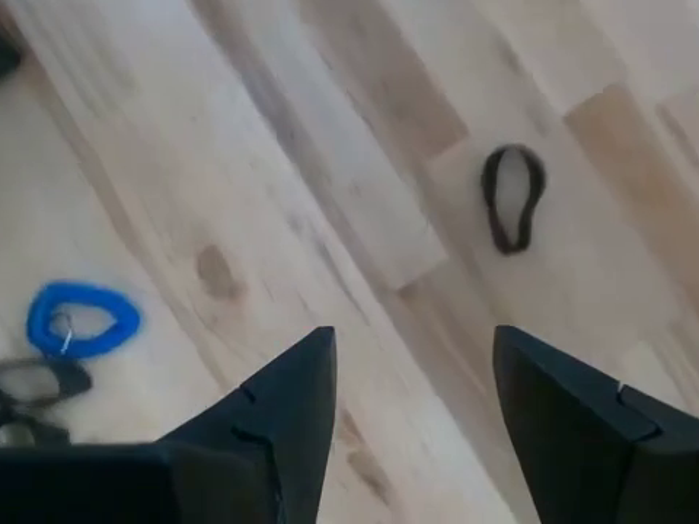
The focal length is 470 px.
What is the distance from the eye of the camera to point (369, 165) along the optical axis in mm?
250

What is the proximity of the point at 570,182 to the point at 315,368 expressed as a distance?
20.7 cm

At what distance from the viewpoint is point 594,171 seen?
23.8 centimetres

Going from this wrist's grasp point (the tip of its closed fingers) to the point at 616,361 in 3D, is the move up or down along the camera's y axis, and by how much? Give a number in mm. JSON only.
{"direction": "down", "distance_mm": 32}

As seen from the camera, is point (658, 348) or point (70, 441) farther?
point (70, 441)

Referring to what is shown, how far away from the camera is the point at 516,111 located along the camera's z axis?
0.24 m

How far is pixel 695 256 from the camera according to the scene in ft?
0.75

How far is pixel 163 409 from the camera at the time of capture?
254 mm

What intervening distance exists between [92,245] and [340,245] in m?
0.14

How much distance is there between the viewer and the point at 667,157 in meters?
0.23

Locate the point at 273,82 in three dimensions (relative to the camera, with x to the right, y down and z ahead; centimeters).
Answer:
(-4.1, -9.7, 25.8)

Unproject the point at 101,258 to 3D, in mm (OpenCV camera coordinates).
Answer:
(-134, -2, 262)

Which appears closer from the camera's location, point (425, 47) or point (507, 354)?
point (507, 354)

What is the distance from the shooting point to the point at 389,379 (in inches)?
9.55

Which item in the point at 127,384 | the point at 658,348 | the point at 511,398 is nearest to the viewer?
the point at 511,398

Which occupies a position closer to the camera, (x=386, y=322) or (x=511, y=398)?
(x=511, y=398)

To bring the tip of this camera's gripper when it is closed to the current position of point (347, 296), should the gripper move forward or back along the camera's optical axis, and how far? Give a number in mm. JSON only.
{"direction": "forward", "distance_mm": 139}

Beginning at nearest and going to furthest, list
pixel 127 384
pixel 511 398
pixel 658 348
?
pixel 511 398, pixel 658 348, pixel 127 384

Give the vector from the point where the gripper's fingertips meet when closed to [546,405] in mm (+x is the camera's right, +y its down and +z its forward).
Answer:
(16, 6, -31)

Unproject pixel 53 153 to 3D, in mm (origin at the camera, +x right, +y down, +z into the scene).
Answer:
(-163, -60, 268)

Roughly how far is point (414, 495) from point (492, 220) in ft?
0.48

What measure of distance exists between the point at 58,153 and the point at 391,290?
0.20 meters

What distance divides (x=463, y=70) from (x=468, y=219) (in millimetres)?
80

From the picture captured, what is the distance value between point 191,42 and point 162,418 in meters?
0.20

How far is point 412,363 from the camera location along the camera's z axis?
24.2 centimetres

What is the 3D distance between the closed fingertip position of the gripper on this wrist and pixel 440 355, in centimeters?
13.9

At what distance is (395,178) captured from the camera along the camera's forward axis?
0.25 metres
